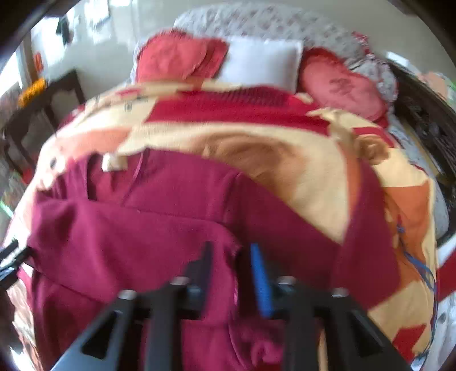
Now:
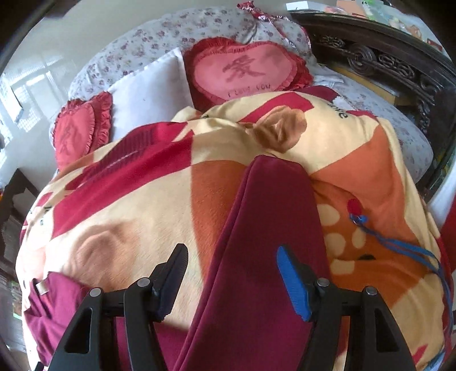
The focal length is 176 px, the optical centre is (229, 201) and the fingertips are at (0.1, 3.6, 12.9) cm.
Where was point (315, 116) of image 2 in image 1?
[395, 153]
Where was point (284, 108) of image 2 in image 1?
[378, 138]
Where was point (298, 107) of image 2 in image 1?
[387, 142]
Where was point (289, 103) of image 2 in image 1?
[382, 136]
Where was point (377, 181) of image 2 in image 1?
[416, 212]
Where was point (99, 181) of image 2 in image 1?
[234, 103]
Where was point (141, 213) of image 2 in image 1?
[307, 145]
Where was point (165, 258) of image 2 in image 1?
[328, 182]
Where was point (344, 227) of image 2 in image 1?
[392, 228]
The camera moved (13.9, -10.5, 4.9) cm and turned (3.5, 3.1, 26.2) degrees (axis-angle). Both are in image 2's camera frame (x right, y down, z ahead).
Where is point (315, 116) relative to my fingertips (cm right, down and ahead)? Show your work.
Match in image 1: (395, 153)
Lens distortion: too large to triangulate
Depth ≈ 21.9 cm
Right of the camera ≈ 12.8 cm
Down from the camera ≈ -12.9 cm
Offset = (right, down, depth) - fingertips = (12.8, -12.9, 21.9) - (0.1, 3.6, 12.9) = (12.7, -16.5, 9.0) cm
Between the fingers? no
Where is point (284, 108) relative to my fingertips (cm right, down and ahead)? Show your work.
Match in image 1: (378, 138)
Lens distortion: too large to triangulate
Depth ≈ 25.0 cm
Right of the camera ≈ 8.9 cm
Down from the camera ≈ -15.2 cm
Offset = (right, down, depth) - fingertips = (8.9, -15.2, 25.0) - (0.1, 3.6, 12.9) = (8.8, -18.8, 12.1) cm
Between the fingers? no
